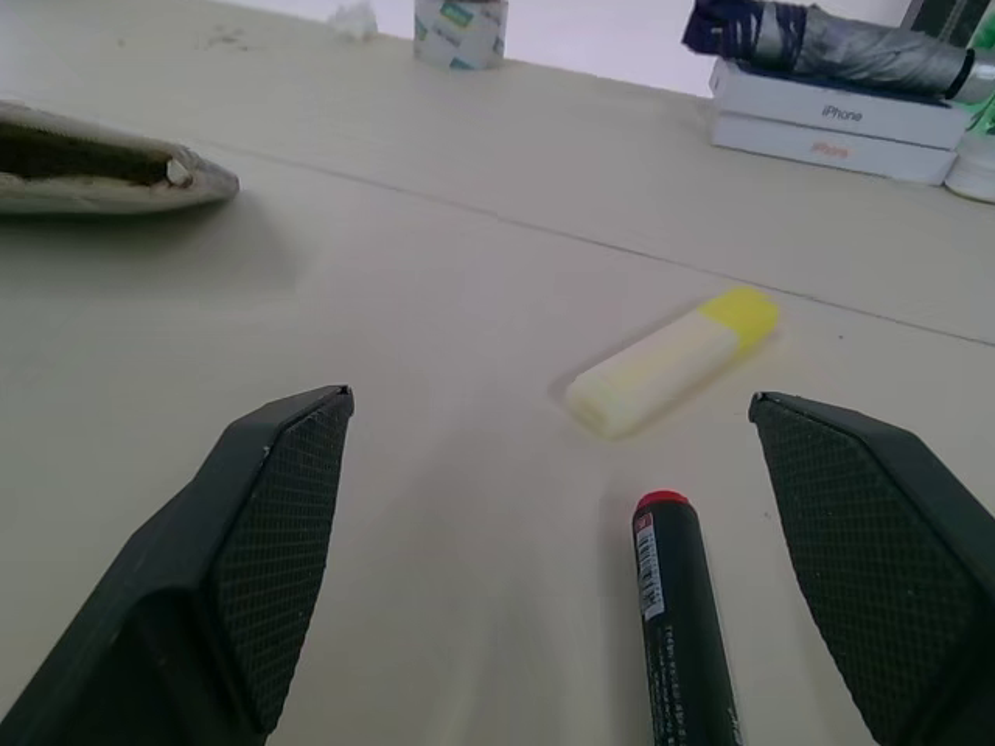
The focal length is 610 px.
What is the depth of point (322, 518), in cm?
8.5
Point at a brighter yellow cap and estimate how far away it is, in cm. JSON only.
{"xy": [743, 314], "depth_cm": 24.7}
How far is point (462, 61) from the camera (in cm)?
59.1
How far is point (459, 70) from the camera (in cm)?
58.9
